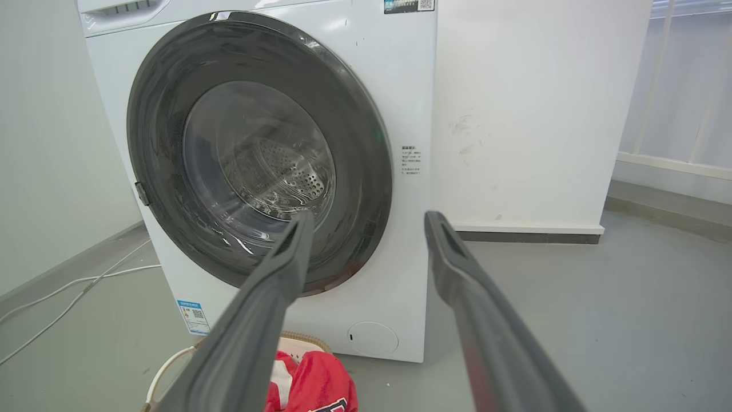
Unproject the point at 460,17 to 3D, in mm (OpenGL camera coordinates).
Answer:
(299, 572, -864)

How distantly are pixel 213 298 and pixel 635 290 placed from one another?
46.88 inches

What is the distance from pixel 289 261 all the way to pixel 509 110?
105.2 cm

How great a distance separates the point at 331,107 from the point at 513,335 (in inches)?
14.99

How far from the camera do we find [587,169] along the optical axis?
3.187 ft

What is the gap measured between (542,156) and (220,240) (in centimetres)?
103.2

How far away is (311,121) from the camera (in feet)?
1.52

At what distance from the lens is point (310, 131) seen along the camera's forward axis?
1.575 ft

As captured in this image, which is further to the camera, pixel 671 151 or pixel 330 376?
pixel 671 151

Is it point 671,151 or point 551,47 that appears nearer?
point 551,47

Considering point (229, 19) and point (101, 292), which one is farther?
point (101, 292)

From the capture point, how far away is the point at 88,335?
2.585 feet

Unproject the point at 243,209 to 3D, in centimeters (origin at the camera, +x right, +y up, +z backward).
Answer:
(-25.6, -1.5, -59.6)

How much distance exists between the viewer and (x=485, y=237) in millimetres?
1131

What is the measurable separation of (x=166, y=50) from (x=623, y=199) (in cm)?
174.3

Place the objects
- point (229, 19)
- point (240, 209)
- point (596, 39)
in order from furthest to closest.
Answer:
1. point (596, 39)
2. point (240, 209)
3. point (229, 19)

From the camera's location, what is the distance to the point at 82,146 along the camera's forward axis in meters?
1.07

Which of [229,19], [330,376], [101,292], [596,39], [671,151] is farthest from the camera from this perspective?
[671,151]

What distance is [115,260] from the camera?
3.799 ft

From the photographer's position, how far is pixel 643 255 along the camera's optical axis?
96.7cm

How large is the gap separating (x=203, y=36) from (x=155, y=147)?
228 millimetres

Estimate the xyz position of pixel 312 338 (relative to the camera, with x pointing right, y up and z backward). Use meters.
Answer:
(-0.104, -0.274, -0.561)

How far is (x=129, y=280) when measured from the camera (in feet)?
3.37
